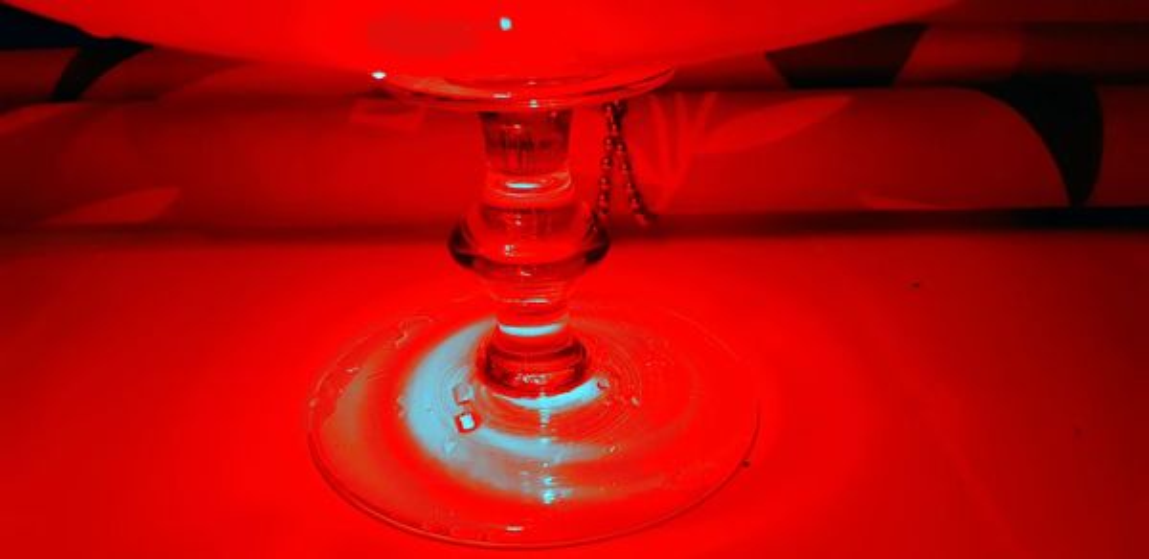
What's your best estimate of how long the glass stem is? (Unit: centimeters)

roughly 5.0 centimetres

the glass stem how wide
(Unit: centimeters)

roughly 2.7 centimetres

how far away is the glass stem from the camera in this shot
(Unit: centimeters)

roughly 28.3 centimetres

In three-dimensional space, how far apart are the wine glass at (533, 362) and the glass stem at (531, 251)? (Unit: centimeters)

roughly 2.9 centimetres

